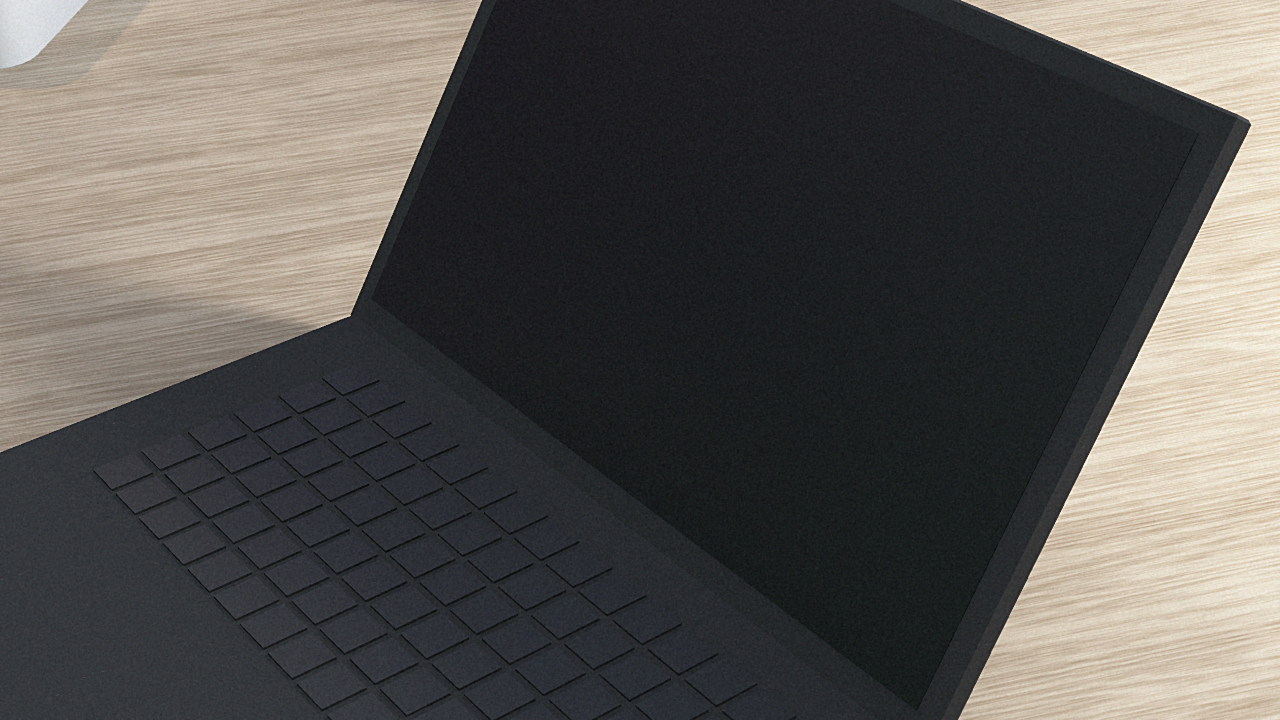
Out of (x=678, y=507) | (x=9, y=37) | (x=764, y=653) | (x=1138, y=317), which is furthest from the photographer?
(x=9, y=37)

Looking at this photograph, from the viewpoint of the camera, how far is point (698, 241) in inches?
28.88

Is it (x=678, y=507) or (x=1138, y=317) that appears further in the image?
(x=678, y=507)

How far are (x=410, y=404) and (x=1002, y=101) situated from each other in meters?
0.27

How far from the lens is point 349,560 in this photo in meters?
0.72

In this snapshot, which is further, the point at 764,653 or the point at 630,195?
the point at 630,195

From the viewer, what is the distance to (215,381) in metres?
0.82

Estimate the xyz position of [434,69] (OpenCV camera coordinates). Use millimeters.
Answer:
(-105, -148, 1091)

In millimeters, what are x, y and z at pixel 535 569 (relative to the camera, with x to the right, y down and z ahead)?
(-35, 70, 715)

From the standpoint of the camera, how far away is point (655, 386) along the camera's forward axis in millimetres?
736

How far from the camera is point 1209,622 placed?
2.285 feet

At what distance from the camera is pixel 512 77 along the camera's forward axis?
0.82 meters

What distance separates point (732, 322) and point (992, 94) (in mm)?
119

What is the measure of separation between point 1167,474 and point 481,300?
0.854 ft

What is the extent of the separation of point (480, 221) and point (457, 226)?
0.01 metres

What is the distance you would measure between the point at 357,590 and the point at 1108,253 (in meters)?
0.27

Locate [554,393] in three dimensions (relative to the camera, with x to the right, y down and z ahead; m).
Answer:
(-0.031, 0.012, 0.771)

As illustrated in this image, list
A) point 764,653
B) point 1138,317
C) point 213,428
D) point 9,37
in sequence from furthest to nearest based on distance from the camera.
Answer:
point 9,37 → point 213,428 → point 764,653 → point 1138,317

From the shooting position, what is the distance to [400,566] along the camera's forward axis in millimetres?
721

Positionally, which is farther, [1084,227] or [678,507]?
[678,507]

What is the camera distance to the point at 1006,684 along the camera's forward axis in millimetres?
675

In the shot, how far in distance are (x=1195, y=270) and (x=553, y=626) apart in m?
0.35

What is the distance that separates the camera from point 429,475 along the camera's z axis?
76.5 centimetres
